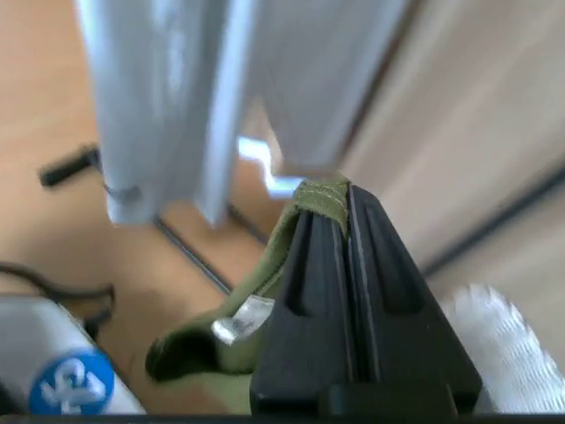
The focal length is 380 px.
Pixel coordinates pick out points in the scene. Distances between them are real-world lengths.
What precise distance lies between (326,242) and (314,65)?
24.98 inches

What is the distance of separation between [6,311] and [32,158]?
46.5cm

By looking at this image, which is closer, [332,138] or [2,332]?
[2,332]

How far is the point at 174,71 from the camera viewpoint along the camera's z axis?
48.0 centimetres

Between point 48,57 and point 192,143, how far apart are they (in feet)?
2.289

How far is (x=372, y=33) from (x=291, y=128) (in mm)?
259

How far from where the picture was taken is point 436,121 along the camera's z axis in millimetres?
639

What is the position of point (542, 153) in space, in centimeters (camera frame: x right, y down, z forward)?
(39.8, -8.9, 55.3)

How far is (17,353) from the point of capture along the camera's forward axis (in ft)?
1.798

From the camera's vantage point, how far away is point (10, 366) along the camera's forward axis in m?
0.540

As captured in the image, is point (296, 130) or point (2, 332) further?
point (296, 130)

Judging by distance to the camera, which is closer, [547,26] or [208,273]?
[547,26]

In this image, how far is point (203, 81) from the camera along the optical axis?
0.534 metres

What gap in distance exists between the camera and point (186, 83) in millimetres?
509

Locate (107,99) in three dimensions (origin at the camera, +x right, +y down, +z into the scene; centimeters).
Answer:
(-20.9, -13.5, 47.8)

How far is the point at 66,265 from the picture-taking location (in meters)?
0.809

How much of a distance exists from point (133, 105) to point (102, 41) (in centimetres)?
9.8

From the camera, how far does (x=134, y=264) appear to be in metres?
0.836

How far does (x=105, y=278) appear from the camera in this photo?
32.00 inches

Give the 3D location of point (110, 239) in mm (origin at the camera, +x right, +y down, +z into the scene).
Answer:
(-367, 60, 850)

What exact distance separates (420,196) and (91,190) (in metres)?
0.721
